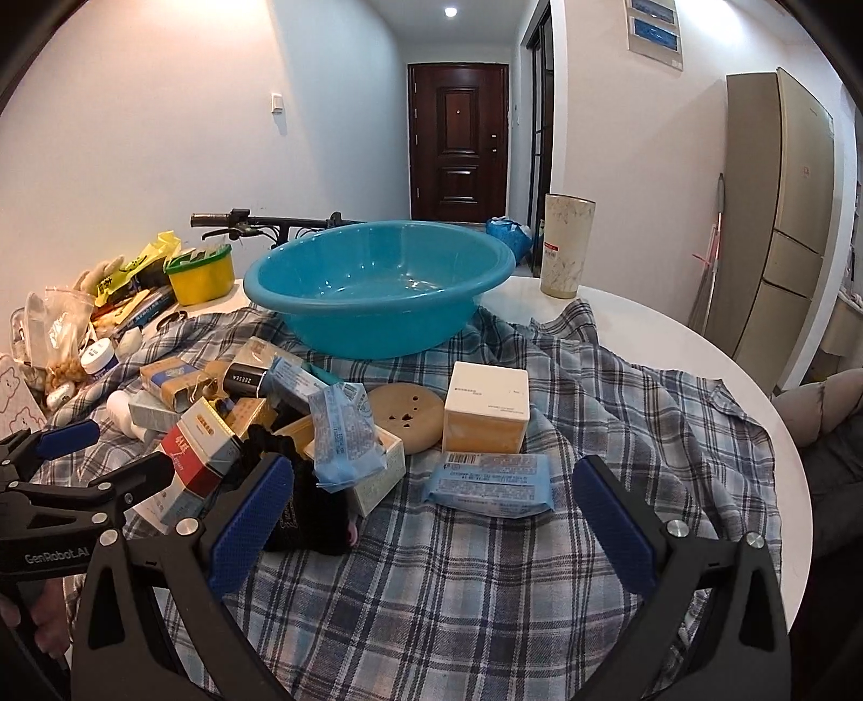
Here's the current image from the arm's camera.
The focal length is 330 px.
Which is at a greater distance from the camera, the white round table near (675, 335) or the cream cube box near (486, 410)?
white round table
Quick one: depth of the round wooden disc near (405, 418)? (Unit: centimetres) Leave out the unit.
28.2
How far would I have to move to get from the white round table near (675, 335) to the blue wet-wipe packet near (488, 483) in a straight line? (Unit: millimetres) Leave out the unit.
433
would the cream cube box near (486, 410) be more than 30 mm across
yes
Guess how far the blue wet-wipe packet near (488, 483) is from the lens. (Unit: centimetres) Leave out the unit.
20.7
